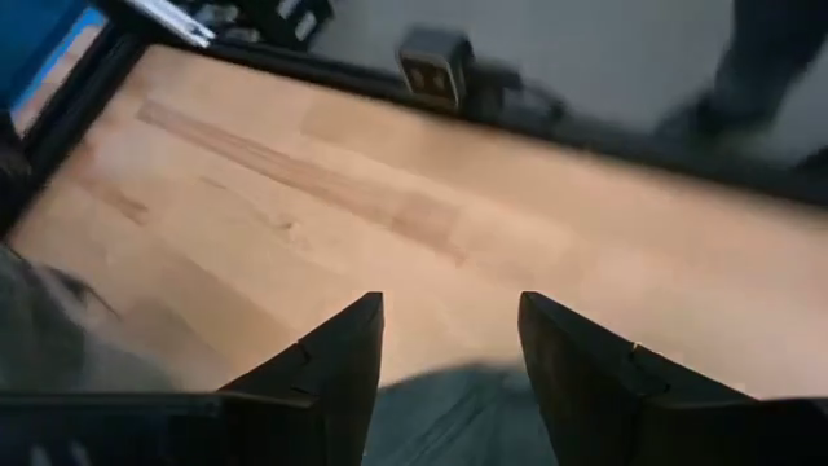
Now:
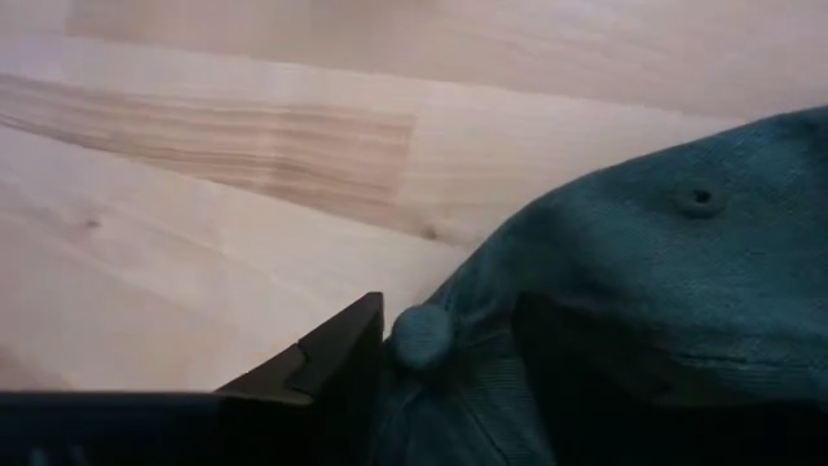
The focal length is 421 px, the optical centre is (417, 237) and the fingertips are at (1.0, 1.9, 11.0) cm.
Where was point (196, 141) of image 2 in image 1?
[356, 199]
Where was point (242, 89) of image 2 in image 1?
[385, 181]
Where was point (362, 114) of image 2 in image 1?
[439, 203]
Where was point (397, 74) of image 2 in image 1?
[459, 191]
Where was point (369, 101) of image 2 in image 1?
[443, 198]
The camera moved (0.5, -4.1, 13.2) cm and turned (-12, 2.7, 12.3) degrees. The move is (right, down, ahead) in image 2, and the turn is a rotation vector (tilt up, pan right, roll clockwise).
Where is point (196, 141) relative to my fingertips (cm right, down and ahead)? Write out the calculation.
In image 1: (356, 199)
Lens distortion: small
Without the rotation = (356, 199) rotated by (12, -2.7, -12.3) degrees = (316, 124)
Shift in x = 316 - 196 = 120 px
Pixels from centre = 316 - 417 = -101 px
Depth = (focal length * move right - pixels from centre * move ahead) / shift = (421 * 0.5 - (-101) * 13.2) / 120 = (210.5 - (-1333.2)) / 120 = 1543.7 / 120 = 12.9 cm
Right of the camera = (x - centre x) * depth / focal length = (196 - 417) * 12.9 / 421 = -6.8 cm
Down from the camera = (y - centre y) * depth / focal length = (141 - 237) * 12.9 / 421 = -2.9 cm
Offset = (right, down, depth) - fingertips = (-6.8, -2.9, 12.9) - (1.0, 1.9, 11.0) = (-7.8, -4.8, 1.9) cm
Is that point where the fingertips would close? no
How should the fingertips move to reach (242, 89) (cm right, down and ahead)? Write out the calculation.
In image 1: (385, 181)
Lens distortion: small
Without the rotation = (385, 181) rotated by (12, -2.7, -12.3) degrees = (341, 98)
Shift in x = 341 - 242 = 99 px
Pixels from centre = 341 - 417 = -76 px
Depth = (focal length * move right - pixels from centre * move ahead) / shift = (421 * 0.5 - (-76) * 13.2) / 99 = (210.5 - (-1003.2)) / 99 = 1213.7 / 99 = 12.3 cm
Right of the camera = (x - centre x) * depth / focal length = (242 - 417) * 12.3 / 421 = -5.1 cm
Down from the camera = (y - centre y) * depth / focal length = (89 - 237) * 12.3 / 421 = -4.3 cm
Offset = (right, down, depth) - fingertips = (-5.1, -4.3, 12.3) - (1.0, 1.9, 11.0) = (-6.1, -6.2, 1.3) cm
Is that point where the fingertips would close? no
